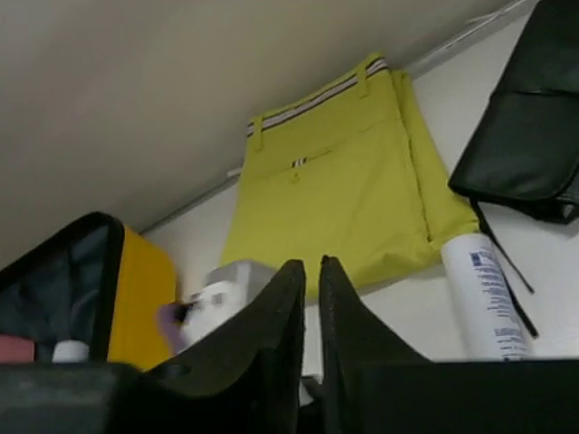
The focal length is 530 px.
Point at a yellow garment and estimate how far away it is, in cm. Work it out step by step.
Location: (345, 176)
Opposite edges: (227, 242), (432, 145)
Apparent size = √((432 - 227)² + (242 - 145)²) = 227 px
Actual size ≈ 26.4 cm
Depth = focal length · actual size / apparent size = 530 · 26.4 / 227 = 61.6 cm
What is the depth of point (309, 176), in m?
0.613
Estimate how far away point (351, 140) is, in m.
0.604
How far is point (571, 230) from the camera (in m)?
0.428
